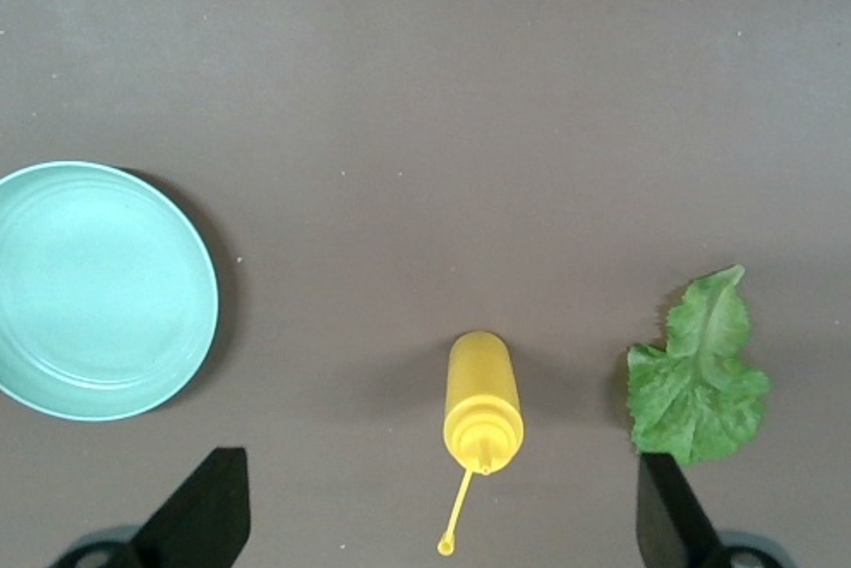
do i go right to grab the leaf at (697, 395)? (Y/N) Y
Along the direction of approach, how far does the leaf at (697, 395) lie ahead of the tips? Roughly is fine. about 35 cm
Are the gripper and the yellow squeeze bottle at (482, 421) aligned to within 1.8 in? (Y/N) N
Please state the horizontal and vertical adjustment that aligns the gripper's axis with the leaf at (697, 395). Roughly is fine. right: 18 cm; down: 12 cm
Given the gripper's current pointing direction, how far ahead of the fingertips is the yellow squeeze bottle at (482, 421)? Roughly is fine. about 21 cm
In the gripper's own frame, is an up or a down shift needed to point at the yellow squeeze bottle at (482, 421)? down
